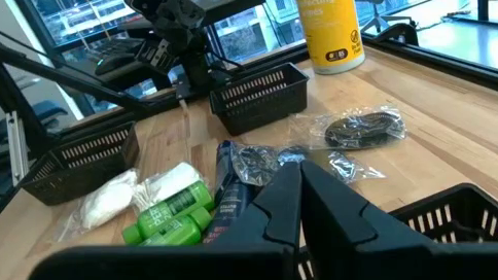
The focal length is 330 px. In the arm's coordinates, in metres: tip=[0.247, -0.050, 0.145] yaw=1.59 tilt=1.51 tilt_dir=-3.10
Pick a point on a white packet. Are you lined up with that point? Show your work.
White packet: at (104, 203)
Where the gripper would land, going straight down: below the picture
Error right in the picture ≈ -0.273 m
Error up in the picture ≈ 0.239 m
Picture right, in the arm's axes = (cos(yaw), sin(yaw)) = (cos(1.59), sin(1.59)) = (-0.019, 1.000)
Picture up, in the arm's axes = (-sin(yaw), cos(yaw)) = (-1.000, -0.019)
Move = error right * picture right + error up * picture up = -0.273 * (-0.019, 1.000) + 0.239 * (-1.000, -0.019) = (-0.234, -0.278) m
Target = tip + move = (0.247, -0.050) + (-0.234, -0.278) = (0.013, -0.328) m
Distance to move = sqrt((-0.234)^2 + (-0.278)^2) = 0.363 m
Lined up (within 0.02 m)? 0.363 >= 0.02, so no
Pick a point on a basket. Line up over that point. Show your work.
Basket: at (257, 100)
Where the gripper would land, going straight down: below the picture
Error right in the picture ≈ -0.070 m
Error up in the picture ≈ 0.378 m
Picture right, in the arm's axes = (cos(yaw), sin(yaw)) = (cos(1.59), sin(1.59)) = (-0.019, 1.000)
Picture up, in the arm's axes = (-sin(yaw), cos(yaw)) = (-1.000, -0.019)
Move = error right * picture right + error up * picture up = -0.070 * (-0.019, 1.000) + 0.378 * (-1.000, -0.019) = (-0.377, -0.077) m
Target = tip + move = (0.247, -0.050) + (-0.377, -0.077) = (-0.130, -0.127) m
Distance to move = sqrt((-0.377)^2 + (-0.077)^2) = 0.385 m
Lined up before moving (within 0.02 m)? 0.385 >= 0.02, so no
